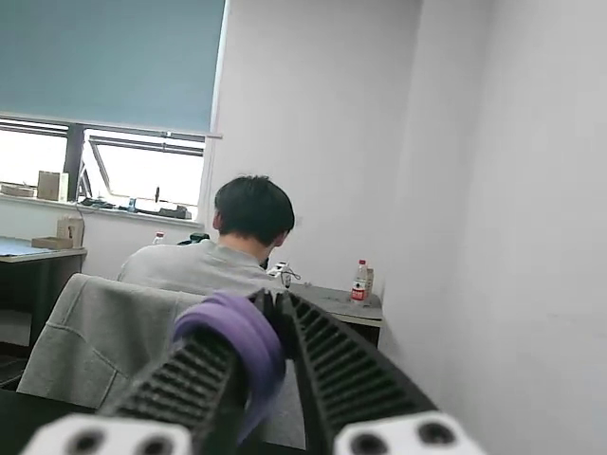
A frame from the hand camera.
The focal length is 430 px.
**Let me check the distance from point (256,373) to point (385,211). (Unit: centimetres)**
203.9

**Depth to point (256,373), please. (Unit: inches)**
4.1

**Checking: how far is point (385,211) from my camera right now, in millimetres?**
2093

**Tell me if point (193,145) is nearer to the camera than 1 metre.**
no

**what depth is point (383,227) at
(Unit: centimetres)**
209.3

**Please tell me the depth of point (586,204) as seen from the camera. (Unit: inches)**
36.0

